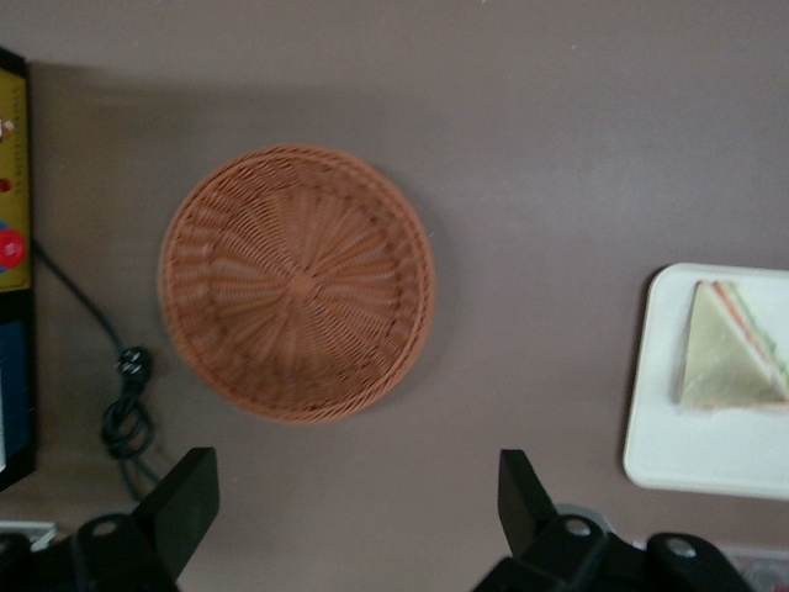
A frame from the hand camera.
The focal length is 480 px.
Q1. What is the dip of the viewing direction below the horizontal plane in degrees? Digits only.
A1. 83

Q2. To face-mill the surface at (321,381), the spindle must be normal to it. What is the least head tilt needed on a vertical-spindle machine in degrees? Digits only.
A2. 36

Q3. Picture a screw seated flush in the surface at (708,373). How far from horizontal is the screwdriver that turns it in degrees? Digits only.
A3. 90

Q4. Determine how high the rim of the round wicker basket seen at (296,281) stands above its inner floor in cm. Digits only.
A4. 4.7

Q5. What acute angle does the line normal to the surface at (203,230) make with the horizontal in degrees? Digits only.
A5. 36

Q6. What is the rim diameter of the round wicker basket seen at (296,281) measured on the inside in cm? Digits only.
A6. 27.6

